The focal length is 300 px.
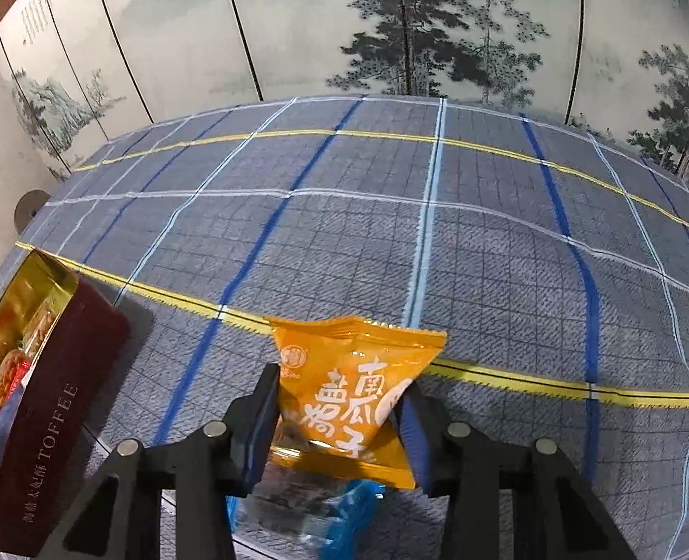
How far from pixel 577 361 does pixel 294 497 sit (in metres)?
0.145

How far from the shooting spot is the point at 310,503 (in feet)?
0.280

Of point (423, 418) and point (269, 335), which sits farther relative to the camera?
point (269, 335)

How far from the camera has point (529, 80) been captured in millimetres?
575

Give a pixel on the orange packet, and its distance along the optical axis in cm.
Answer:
(354,384), 9.9 cm

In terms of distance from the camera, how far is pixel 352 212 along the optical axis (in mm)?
200

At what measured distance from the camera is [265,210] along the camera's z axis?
8.43 inches

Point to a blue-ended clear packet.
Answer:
(312, 517)

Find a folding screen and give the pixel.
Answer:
[390, 23]

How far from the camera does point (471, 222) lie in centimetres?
17.9

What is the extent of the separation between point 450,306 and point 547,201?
5.31 inches

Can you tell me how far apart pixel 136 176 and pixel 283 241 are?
28.9 centimetres

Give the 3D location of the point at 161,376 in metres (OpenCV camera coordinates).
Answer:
(-0.102, 0.053, 0.140)

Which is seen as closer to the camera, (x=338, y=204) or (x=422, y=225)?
(x=422, y=225)

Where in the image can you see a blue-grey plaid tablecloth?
(366, 245)

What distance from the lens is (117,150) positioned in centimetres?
43.4

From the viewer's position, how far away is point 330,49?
66.0 cm

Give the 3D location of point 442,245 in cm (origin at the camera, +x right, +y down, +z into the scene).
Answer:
(5.8, -2.1, 17.1)

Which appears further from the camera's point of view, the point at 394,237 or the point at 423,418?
the point at 394,237

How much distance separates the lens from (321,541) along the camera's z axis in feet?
0.249

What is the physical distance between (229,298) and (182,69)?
42.10 inches
